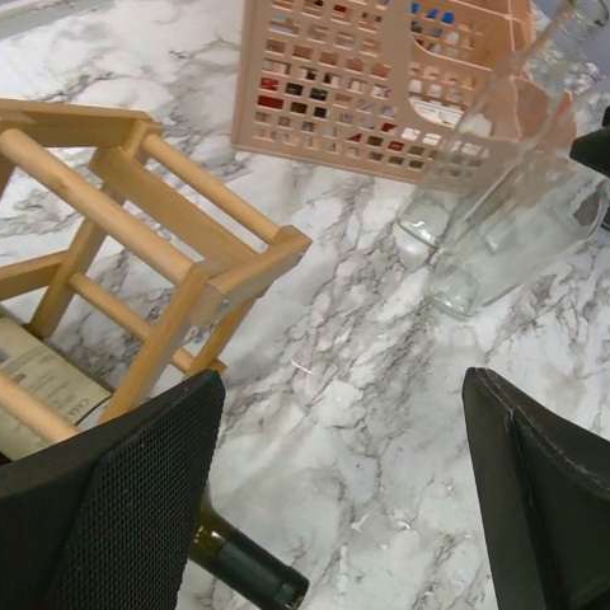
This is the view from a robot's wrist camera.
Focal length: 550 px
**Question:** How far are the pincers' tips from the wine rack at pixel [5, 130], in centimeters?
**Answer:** 18.1 cm.

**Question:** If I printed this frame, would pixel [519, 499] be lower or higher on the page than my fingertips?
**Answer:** Lower.

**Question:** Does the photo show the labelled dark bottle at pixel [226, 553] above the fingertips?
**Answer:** No.

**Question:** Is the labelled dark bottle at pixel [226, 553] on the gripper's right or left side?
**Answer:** Left.

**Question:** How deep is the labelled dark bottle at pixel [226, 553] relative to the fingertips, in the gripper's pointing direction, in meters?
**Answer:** 0.016 m.

